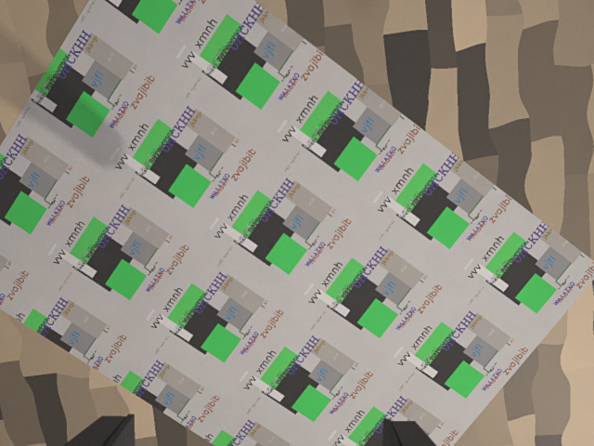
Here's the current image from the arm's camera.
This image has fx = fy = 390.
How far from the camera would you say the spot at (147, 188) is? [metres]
0.203 metres
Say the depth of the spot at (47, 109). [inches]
7.8 inches
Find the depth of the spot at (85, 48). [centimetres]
19.3 centimetres
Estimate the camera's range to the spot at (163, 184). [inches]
8.0 inches
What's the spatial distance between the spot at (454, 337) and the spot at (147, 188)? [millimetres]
186 millimetres
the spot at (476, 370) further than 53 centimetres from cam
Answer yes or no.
no
